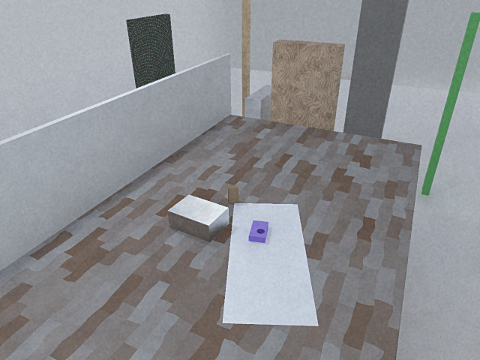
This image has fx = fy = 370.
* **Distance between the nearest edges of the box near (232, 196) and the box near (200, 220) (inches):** 3.7
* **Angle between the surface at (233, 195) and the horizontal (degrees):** 90
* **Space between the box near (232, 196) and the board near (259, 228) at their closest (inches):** 5.2
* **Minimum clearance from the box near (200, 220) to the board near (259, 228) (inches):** 2.9
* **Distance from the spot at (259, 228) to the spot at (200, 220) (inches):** 6.8
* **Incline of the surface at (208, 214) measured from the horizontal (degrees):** 0
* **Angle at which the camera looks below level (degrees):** 30
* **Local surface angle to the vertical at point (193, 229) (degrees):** 0
